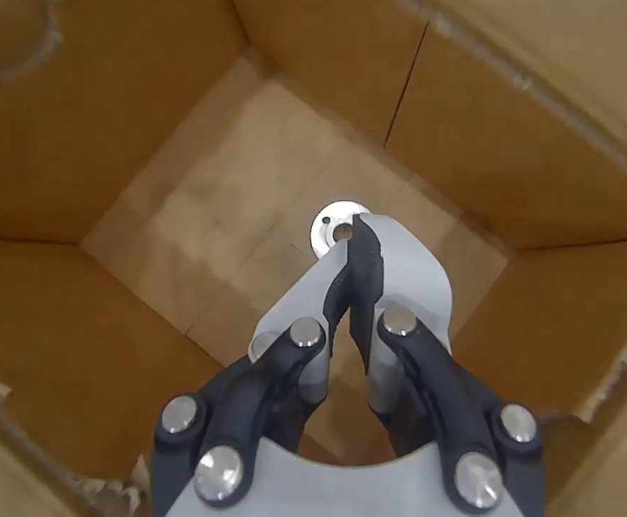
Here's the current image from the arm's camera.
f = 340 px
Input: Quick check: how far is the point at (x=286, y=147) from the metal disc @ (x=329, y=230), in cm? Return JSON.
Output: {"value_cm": 7.8}
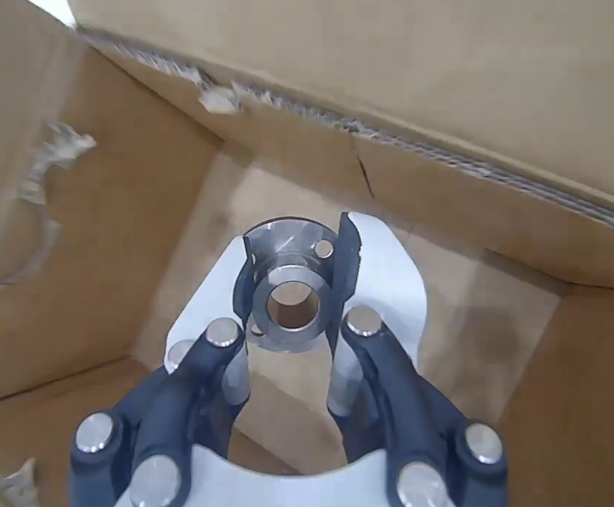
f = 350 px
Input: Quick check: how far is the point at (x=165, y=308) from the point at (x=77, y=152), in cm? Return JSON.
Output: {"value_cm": 17.0}
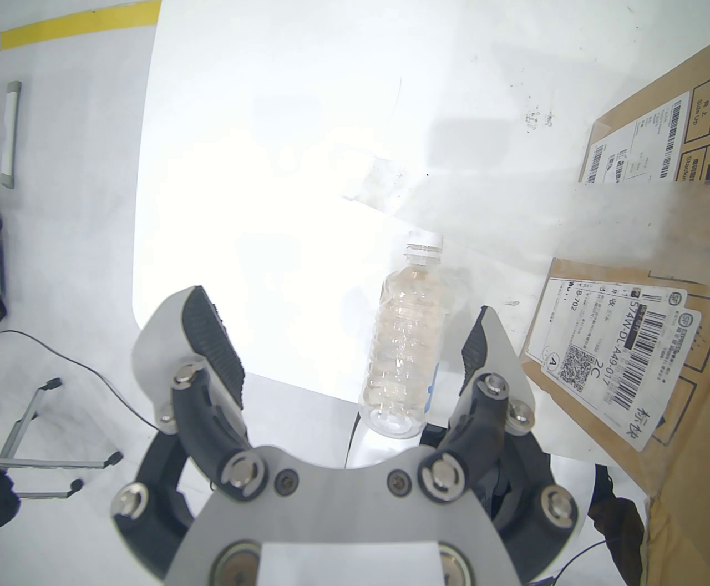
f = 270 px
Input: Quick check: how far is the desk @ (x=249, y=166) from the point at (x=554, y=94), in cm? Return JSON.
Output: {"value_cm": 29.4}
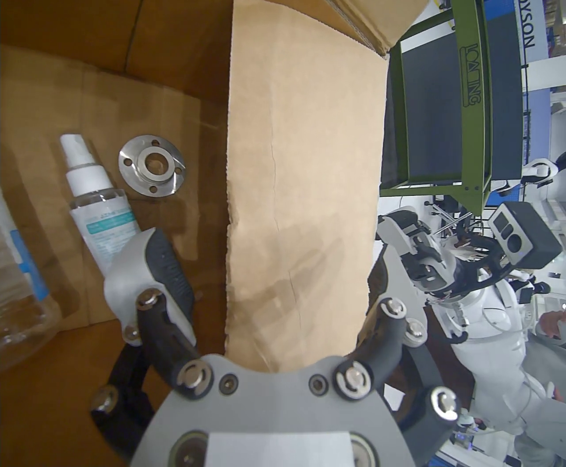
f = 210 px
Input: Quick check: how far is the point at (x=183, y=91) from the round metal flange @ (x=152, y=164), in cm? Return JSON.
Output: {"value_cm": 8.3}
